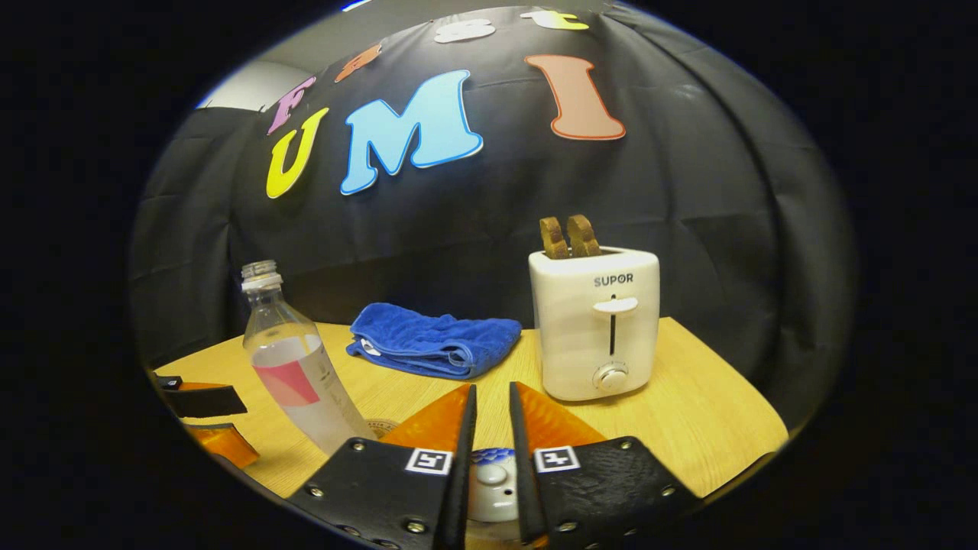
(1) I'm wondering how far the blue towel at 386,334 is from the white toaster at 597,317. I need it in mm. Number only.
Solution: 353
